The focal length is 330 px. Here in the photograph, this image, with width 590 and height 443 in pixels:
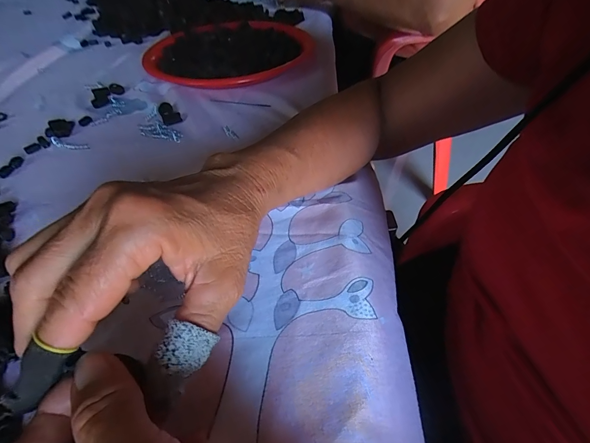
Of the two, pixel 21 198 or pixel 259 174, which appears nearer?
pixel 259 174

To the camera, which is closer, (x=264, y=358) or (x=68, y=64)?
(x=264, y=358)

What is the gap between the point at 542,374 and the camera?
16.4 centimetres

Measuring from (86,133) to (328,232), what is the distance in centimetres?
32.1

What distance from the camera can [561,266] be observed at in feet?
0.484

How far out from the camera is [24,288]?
139 millimetres

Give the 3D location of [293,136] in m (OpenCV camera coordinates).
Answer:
(-0.001, -0.066, 0.254)

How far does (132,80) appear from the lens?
0.493 meters

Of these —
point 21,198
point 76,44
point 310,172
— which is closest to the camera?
point 310,172

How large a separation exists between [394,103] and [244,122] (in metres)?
0.185

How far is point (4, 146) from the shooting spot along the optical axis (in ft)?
1.241

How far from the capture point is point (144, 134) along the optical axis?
0.384m

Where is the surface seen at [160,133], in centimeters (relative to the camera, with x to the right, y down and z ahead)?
(-15.6, -10.2, 38.0)

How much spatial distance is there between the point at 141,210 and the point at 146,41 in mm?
638

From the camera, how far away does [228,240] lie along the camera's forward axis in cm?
17.4

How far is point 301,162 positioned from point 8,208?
0.267 meters

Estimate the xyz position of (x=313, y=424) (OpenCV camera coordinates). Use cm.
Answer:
(1.0, 10.6, 17.1)

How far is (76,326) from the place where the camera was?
0.131 metres

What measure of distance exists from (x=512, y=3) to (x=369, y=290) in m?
0.222

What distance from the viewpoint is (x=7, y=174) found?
334 millimetres

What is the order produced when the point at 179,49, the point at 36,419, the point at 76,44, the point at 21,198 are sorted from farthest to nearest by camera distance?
the point at 76,44 > the point at 179,49 > the point at 21,198 > the point at 36,419

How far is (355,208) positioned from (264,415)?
174 mm

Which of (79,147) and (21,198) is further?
(79,147)
